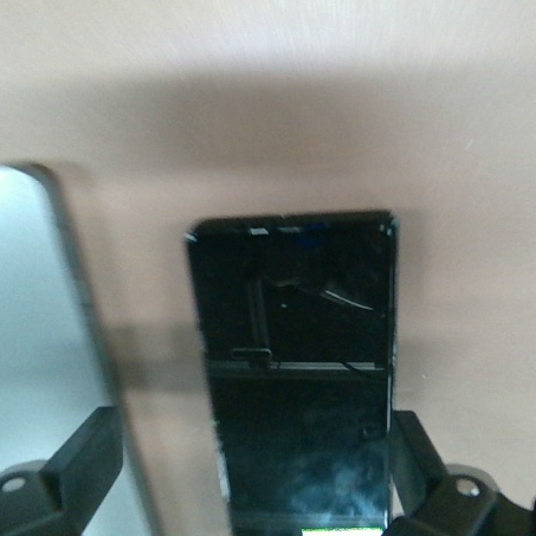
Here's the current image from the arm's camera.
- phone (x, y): (295, 359)
